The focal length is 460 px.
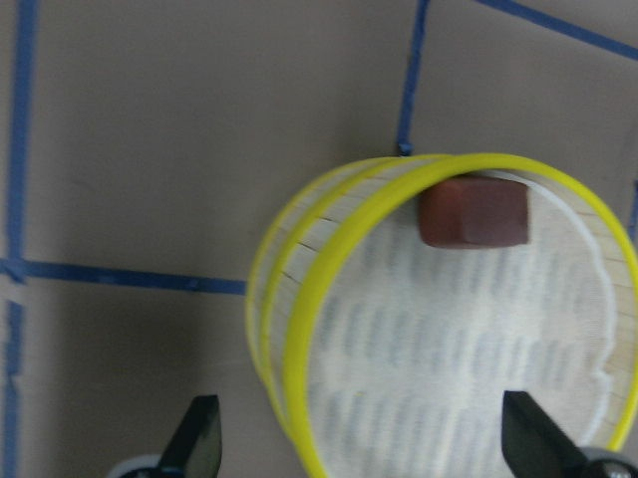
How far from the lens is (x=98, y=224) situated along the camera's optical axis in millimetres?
292

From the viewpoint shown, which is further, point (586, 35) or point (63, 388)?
point (586, 35)

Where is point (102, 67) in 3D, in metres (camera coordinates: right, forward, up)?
(-0.134, 0.281, 0.106)

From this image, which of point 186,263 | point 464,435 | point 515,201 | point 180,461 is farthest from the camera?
point 186,263

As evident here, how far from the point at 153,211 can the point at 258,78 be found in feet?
0.37

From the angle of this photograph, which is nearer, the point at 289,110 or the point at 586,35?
the point at 289,110

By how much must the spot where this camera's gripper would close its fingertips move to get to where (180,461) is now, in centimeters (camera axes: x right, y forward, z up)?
(-4.6, -4.9, 0.4)

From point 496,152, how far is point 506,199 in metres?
0.15

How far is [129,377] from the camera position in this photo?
1.018ft

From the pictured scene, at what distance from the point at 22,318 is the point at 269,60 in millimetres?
228

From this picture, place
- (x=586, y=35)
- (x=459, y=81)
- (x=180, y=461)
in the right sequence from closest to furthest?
(x=180, y=461) < (x=459, y=81) < (x=586, y=35)

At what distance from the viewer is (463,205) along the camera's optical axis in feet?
0.75

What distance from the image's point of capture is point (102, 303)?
29.9 cm

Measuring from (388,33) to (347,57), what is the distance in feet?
0.12

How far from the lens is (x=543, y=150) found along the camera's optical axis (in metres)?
0.38

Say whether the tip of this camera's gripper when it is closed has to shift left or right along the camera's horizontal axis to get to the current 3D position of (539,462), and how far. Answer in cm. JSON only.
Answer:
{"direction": "right", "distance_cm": 4.5}

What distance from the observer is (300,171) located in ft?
1.07

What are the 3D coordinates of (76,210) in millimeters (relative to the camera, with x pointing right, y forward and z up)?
(-153, 287, 19)

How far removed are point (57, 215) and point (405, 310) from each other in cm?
21.9

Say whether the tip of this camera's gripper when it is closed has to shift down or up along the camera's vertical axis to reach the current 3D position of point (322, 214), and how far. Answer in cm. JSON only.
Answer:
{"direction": "up", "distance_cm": 7.2}

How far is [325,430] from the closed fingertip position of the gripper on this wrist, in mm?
107

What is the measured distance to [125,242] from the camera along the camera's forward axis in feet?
0.98

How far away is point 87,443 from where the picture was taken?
0.31m

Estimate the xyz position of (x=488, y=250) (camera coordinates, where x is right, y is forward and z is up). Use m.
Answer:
(0.098, 0.271, -0.006)

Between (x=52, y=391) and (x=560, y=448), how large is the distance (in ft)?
0.99

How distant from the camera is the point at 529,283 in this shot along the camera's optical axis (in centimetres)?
28.3
